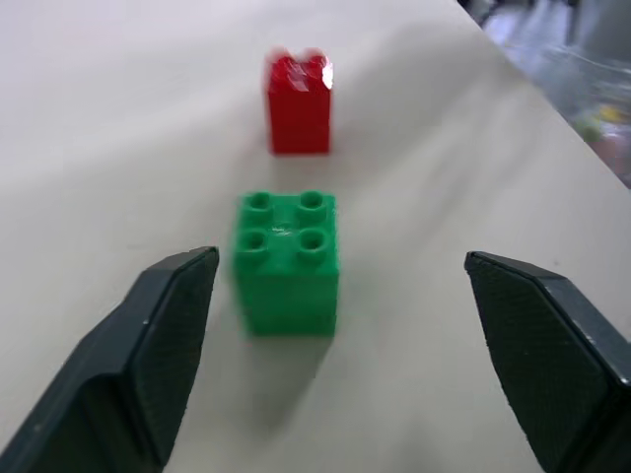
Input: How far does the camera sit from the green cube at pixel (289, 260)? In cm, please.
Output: 11
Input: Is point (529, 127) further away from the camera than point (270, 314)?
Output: Yes.
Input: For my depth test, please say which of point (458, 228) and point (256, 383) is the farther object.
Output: point (458, 228)
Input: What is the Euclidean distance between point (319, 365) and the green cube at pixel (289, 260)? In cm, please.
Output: 4
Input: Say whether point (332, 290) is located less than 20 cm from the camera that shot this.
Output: Yes.
